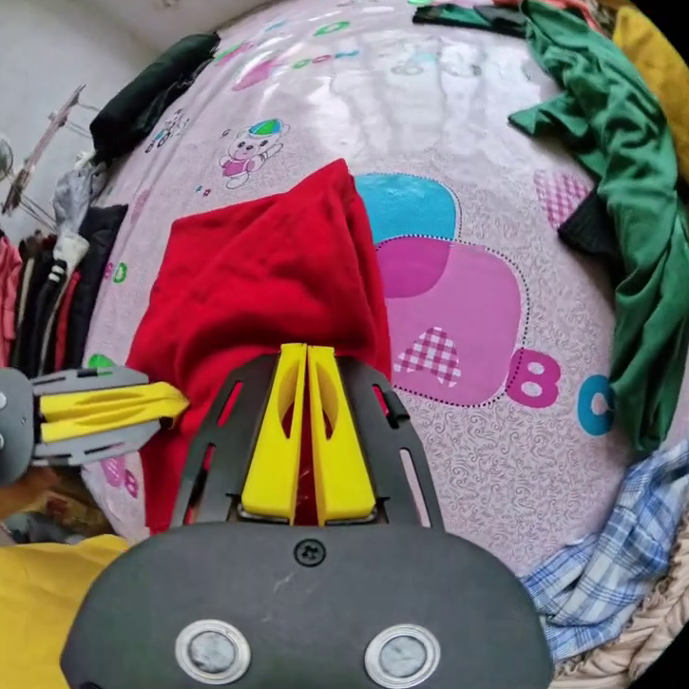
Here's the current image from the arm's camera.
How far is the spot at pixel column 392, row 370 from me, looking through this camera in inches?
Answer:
8.7 inches
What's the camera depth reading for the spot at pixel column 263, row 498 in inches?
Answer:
2.3 inches
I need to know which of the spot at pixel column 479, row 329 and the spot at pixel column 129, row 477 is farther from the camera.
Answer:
the spot at pixel column 129, row 477
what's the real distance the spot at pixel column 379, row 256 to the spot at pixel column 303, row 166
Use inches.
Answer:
6.8 inches
